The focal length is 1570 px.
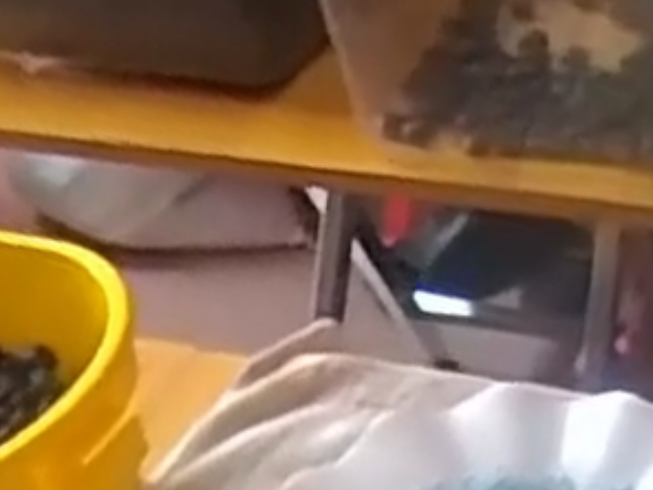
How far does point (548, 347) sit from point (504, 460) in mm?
827

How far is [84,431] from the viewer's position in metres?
0.513

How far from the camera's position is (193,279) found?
1.783 meters

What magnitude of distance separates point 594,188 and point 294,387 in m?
0.253

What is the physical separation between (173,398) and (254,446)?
9.6 centimetres

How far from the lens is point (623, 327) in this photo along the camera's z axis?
141.2 cm

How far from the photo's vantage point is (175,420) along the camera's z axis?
72.5 centimetres

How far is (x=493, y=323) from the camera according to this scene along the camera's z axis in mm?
1413

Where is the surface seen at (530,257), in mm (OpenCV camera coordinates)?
(181, 11, 1384)

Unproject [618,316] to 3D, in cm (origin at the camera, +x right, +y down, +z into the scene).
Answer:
(26.5, 6.5, 140.8)

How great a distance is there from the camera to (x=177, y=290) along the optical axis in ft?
5.859

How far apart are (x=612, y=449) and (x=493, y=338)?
0.807 m

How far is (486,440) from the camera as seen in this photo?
0.612 metres

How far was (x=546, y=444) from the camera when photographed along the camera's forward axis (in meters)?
0.617

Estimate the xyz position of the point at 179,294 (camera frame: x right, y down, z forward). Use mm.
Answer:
(-163, 56, 1787)

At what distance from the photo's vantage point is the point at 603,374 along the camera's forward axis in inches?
56.18

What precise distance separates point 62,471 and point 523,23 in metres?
0.588
